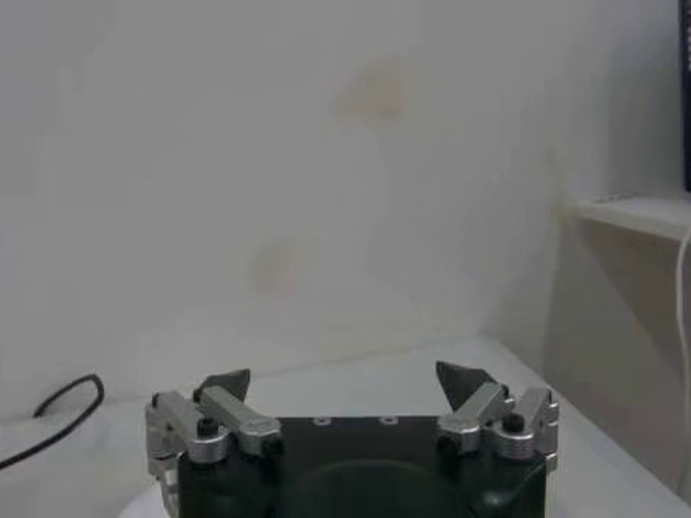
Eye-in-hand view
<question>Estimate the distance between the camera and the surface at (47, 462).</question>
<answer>Looking through the camera, the surface at (47, 462) is about 46.0 centimeters away.</answer>
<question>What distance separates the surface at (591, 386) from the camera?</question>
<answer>In this image, the depth of the surface at (591, 386) is roughly 66.5 centimeters.</answer>
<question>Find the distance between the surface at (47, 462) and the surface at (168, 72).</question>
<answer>The estimated distance from the surface at (168, 72) to the surface at (47, 462) is 43.1 centimeters.</answer>
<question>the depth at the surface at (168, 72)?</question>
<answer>The camera sees the surface at (168, 72) at a depth of 49.6 centimeters.</answer>
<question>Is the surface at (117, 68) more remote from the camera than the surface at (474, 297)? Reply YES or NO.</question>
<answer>NO</answer>
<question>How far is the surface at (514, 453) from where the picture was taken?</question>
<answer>The surface at (514, 453) lies at roughly 14.5 centimeters from the camera.</answer>
